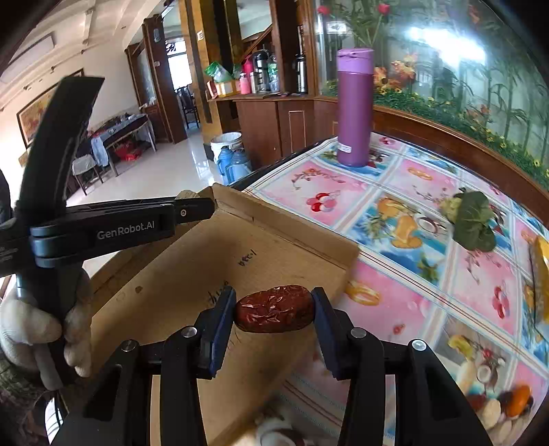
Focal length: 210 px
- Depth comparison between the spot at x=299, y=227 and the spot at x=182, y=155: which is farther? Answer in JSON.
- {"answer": "spot at x=182, y=155"}
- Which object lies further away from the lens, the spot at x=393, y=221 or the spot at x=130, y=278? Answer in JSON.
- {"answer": "spot at x=393, y=221"}
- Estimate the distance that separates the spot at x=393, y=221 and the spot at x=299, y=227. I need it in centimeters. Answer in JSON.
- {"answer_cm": 13.5}
